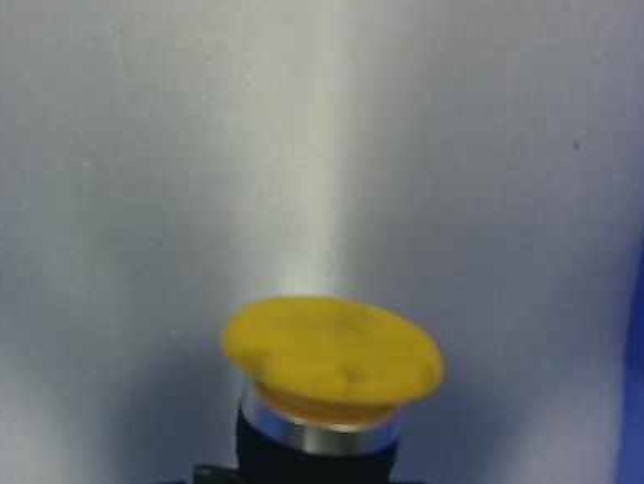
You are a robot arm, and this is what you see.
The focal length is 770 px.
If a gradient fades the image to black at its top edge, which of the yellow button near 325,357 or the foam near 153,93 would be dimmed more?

the foam

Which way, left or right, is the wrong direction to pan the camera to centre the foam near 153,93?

right

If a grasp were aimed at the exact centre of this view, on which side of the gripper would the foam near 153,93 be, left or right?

left

